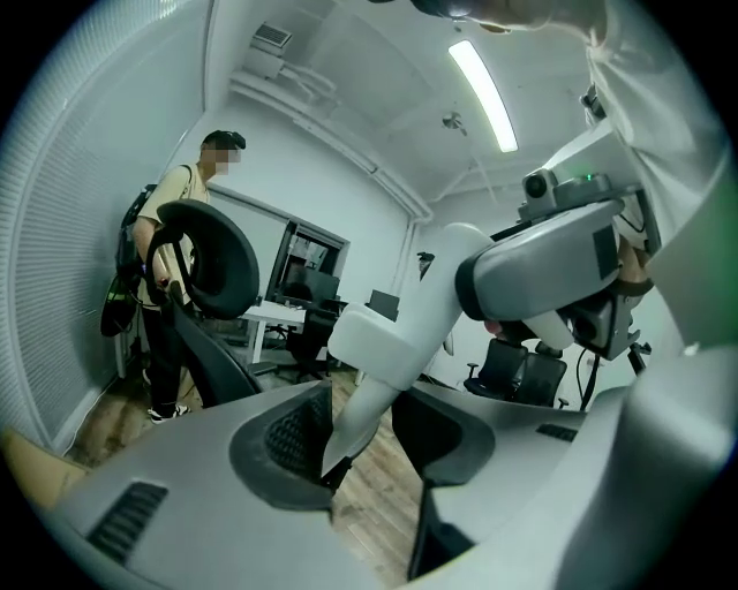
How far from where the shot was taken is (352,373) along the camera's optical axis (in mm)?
2360

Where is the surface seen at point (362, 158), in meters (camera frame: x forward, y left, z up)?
(1.981, 0.056, 1.862)

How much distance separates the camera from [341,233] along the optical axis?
2357mm

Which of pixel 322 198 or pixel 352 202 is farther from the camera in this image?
pixel 352 202

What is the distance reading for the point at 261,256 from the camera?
6.140 feet

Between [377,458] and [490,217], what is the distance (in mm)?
3535

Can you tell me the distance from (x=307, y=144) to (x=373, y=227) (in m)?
1.537

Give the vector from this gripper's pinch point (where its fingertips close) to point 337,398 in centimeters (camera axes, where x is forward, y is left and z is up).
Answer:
(155.6, 31.8, -101.9)

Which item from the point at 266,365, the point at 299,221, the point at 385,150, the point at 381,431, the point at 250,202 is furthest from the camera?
the point at 385,150

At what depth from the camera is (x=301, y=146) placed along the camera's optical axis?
5.670 ft

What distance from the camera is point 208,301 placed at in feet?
0.666

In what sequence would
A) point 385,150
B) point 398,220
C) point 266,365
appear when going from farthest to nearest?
point 398,220
point 385,150
point 266,365

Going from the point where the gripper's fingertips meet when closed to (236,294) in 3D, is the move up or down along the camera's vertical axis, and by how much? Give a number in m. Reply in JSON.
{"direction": "up", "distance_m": 0.056}

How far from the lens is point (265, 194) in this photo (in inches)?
64.28

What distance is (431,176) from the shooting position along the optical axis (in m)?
2.725

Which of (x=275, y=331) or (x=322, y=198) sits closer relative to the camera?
(x=322, y=198)

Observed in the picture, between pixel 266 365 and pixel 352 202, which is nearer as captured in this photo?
pixel 266 365

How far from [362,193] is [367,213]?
1.084 ft

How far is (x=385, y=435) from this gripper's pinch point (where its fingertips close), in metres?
1.665

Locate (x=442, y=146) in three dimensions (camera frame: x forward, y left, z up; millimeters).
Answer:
(2061, -1157, 2304)

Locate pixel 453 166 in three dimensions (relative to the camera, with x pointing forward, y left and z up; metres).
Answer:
(2.348, -1.461, 2.193)

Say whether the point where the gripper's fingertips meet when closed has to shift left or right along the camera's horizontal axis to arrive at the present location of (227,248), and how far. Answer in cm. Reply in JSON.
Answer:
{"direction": "left", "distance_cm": 19.2}

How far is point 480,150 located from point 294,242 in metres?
2.978

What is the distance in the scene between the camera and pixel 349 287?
2.591 m

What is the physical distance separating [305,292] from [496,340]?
254.6 cm

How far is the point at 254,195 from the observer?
1.556m

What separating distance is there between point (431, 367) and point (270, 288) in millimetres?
2757
